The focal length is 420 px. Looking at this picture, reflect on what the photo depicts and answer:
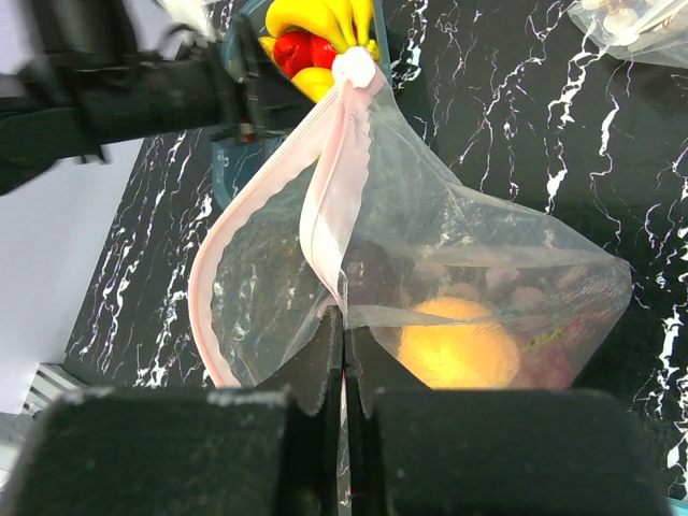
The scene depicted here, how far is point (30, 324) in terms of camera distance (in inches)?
28.61

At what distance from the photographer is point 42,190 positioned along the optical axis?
69.9 cm

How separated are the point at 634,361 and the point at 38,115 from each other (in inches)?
19.03

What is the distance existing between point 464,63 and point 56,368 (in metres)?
0.814

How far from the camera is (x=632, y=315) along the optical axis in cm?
34.6

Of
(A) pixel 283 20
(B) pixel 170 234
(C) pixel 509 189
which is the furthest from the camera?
(B) pixel 170 234

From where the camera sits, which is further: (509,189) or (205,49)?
(509,189)

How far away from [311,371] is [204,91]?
34.0 centimetres

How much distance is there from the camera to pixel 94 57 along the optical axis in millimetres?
299

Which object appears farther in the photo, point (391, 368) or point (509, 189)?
point (509, 189)

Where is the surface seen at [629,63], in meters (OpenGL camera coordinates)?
(0.271, 0.192, -0.402)

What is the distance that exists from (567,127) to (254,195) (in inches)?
14.34

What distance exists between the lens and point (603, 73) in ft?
1.349

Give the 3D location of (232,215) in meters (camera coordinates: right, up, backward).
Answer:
(-0.050, 0.021, -0.184)

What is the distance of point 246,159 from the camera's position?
574 mm

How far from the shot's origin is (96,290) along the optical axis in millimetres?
730

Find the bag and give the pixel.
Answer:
(452, 237)

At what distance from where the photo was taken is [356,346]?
105 millimetres
